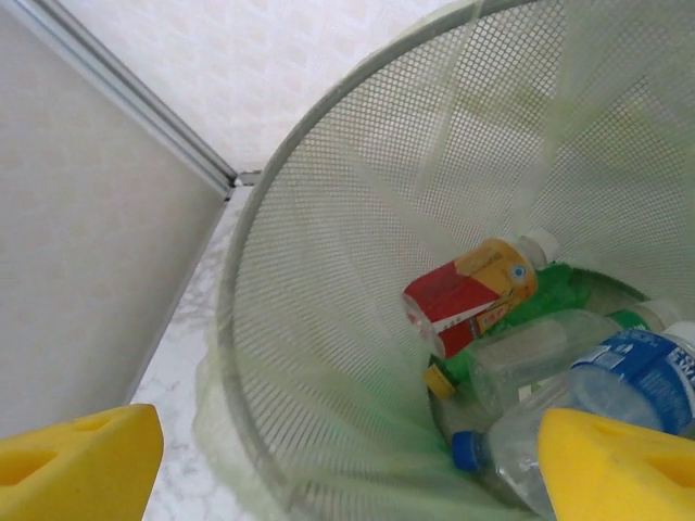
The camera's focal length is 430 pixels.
[request] Of the bin at (x=326, y=271) and point (x=142, y=292), which sits deeper in the scene?
1. the bin at (x=326, y=271)
2. point (x=142, y=292)
[reply] 2. point (x=142, y=292)
[request] What depth does the camera see point (x=626, y=233) at?
1. 226.5 centimetres
2. 60.5 centimetres
3. 117.0 centimetres
4. 31.2 centimetres
[reply] 4. 31.2 centimetres
[request] Between point (x=661, y=70) and point (x=488, y=200), which is at greater depth?
1. point (x=661, y=70)
2. point (x=488, y=200)
[reply] 2. point (x=488, y=200)
[request] Measured from the camera, is point (x=665, y=118) farther than point (x=627, y=179)?
1. No
2. Yes
[reply] 1. No
[request] What's the distance to point (x=670, y=237) from the camera position?
1. 27.8 centimetres
2. 8.6 centimetres
3. 15.5 centimetres
4. 4.8 centimetres
[reply] 1. 27.8 centimetres
[request] How far apart, point to point, are the bin at (x=326, y=271) and point (x=661, y=70)?
1. 20.2 centimetres
2. 5.8 centimetres
3. 10.8 centimetres
[reply] 1. 20.2 centimetres
[request] Can you estimate how far point (x=670, y=237) is from point (x=626, y=233)?
1. 1.1 centimetres
2. 2.0 centimetres
3. 3.6 centimetres
4. 0.6 centimetres
[reply] 3. 3.6 centimetres
